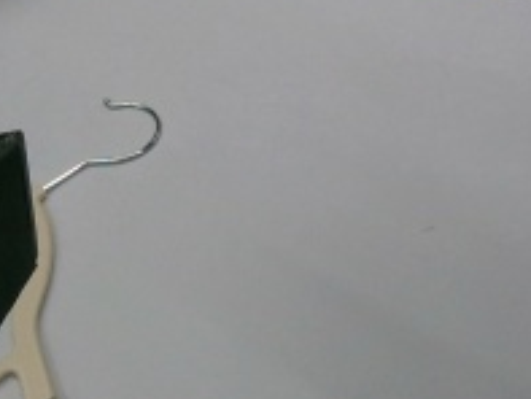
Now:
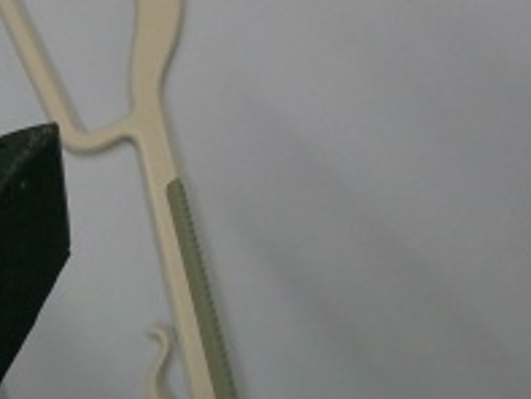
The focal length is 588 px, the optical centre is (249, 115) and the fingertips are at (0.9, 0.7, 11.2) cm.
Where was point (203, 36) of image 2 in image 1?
[72, 272]
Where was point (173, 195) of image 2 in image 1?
out of view
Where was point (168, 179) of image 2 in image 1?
out of view
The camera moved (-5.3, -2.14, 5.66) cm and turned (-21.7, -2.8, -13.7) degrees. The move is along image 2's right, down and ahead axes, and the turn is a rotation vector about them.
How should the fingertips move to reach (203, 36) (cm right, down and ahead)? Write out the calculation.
Match in image 1: (72, 272)
Lens distortion: small
With the camera's turn undone = (72, 272) rotated by (21.7, 2.8, 13.7) degrees = (100, 5)
Disparity in x = 100 - 203 = -103 px
Pixels from centre = 100 - 249 = -149 px
Depth = (focal length · move right - pixels from centre · move ahead) / disparity = (588 · (-5.3) - (-149) · 5.66) / (-103) = (-3116.4 - (-843.34)) / (-103) = -2273.06 / (-103) = 22.1 cm
Right of the camera = (x - centre x) · depth / focal length = (203 - 249) · 22.1 / 588 = -1.7 cm
Down from the camera = (y - centre y) · depth / focal length = (36 - 115) · 22.1 / 588 = -3.0 cm
Offset = (right, down, depth) - fingertips = (-1.7, -3.0, 22.1) - (0.9, 0.7, 11.2) = (-2.6, -3.7, 10.9) cm
Would the fingertips close on that exact spot? no
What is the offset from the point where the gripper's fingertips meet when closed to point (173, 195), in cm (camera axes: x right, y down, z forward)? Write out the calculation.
Match in image 1: out of view, so can't triangulate
Depth ≈ 18.6 cm
Right of the camera = (x - centre x) · depth / focal length = (173 - 249) · 18.6 / 588 = -2.4 cm
Down from the camera = (y - centre y) · depth / focal length = (195 - 115) · 18.6 / 588 = 2.5 cm
Offset = (right, down, depth) - fingertips = (-2.4, 2.5, 18.6) - (0.9, 0.7, 11.2) = (-3.3, 1.8, 7.4) cm
Would the fingertips close on that exact spot? no
